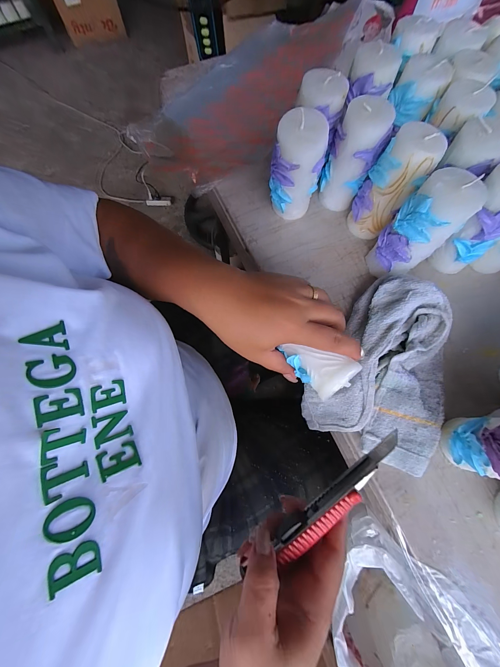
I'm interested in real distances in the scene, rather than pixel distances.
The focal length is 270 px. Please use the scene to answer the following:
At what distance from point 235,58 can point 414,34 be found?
26.6 centimetres

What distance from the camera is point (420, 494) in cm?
25.1

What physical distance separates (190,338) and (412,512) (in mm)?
346

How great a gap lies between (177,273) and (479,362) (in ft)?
1.095

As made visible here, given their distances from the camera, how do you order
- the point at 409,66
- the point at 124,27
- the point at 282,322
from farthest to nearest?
the point at 124,27 > the point at 409,66 > the point at 282,322

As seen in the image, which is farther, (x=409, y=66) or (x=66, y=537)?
(x=409, y=66)

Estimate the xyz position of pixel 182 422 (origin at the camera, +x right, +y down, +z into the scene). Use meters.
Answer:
(-0.054, 0.071, 0.213)

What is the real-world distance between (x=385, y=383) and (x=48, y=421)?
271 millimetres

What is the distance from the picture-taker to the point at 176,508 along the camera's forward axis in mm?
179

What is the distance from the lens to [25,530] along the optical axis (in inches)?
4.97

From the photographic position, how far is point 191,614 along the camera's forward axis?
346mm

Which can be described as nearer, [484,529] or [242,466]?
[484,529]

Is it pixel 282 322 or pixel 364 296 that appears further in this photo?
pixel 364 296

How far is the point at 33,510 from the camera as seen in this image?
0.431 ft

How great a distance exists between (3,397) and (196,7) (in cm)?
89.2

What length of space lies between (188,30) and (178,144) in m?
1.508

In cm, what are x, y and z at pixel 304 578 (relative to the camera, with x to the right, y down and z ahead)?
(3.8, 17.0, 18.6)

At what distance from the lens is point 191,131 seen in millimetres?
394

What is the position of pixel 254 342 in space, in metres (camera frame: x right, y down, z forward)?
(0.004, 0.008, 0.228)

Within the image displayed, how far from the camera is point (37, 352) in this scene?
15.2 centimetres

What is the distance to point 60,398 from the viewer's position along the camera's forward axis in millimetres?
151

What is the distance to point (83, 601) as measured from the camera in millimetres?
132

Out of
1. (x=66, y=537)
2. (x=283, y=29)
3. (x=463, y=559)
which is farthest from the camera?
(x=283, y=29)
